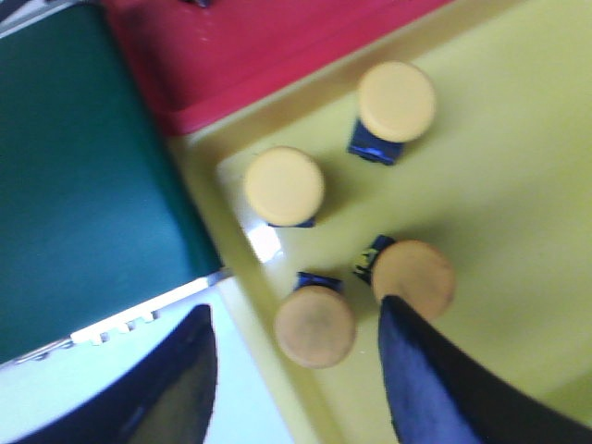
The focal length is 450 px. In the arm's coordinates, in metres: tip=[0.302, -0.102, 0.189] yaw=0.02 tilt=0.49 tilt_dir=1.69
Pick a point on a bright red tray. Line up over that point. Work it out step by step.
Bright red tray: at (202, 64)
Spot straight below the gripper: (314, 305)
Offset right in the image ≈ -0.071 m
Offset up in the image ≈ 0.151 m
Image right, in the arm's axes = (cos(yaw), sin(yaw)) = (cos(0.02), sin(0.02)) = (1.000, 0.020)
Image up, in the arm's axes = (-sin(yaw), cos(yaw)) = (-0.020, 1.000)
Move = offset right * image right + offset up * image up = -0.071 * (1.000, 0.020) + 0.151 * (-0.020, 1.000) = (-0.074, 0.150) m
Target = tip + move = (0.302, -0.102) + (-0.074, 0.150) = (0.228, 0.048) m
Length of the move = sqrt((-0.074)^2 + 0.150^2) = 0.167 m
Lined up before moving (within 0.02 m)? 0.167 >= 0.02, so no
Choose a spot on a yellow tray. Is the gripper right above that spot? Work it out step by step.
Yellow tray: at (492, 187)
Spot straight below the gripper: (314, 305)
Offset right in the image ≈ 0.112 m
Offset up in the image ≈ 0.067 m
Image right, in the arm's axes = (cos(yaw), sin(yaw)) = (cos(0.02), sin(0.02)) = (1.000, 0.020)
Image up, in the arm's axes = (-sin(yaw), cos(yaw)) = (-0.020, 1.000)
Move = offset right * image right + offset up * image up = 0.112 * (1.000, 0.020) + 0.067 * (-0.020, 1.000) = (0.111, 0.069) m
Target = tip + move = (0.302, -0.102) + (0.111, 0.069) = (0.413, -0.033) m
Length of the move = sqrt(0.111^2 + 0.069^2) = 0.131 m
Lined up (within 0.02 m)? 0.131 >= 0.02, so no
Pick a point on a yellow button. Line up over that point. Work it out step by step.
Yellow button: at (395, 92)
Spot straight below the gripper: (314, 305)
Offset right in the image ≈ 0.041 m
Offset up in the image ≈ 0.100 m
Image right, in the arm's axes = (cos(yaw), sin(yaw)) = (cos(0.02), sin(0.02)) = (1.000, 0.020)
Image up, in the arm's axes = (-sin(yaw), cos(yaw)) = (-0.020, 1.000)
Move = offset right * image right + offset up * image up = 0.041 * (1.000, 0.020) + 0.100 * (-0.020, 1.000) = (0.039, 0.101) m
Target = tip + move = (0.302, -0.102) + (0.039, 0.101) = (0.341, -0.001) m
Length of the move = sqrt(0.039^2 + 0.101^2) = 0.108 m
Lined up before moving (within 0.02 m)? 0.108 >= 0.02, so no
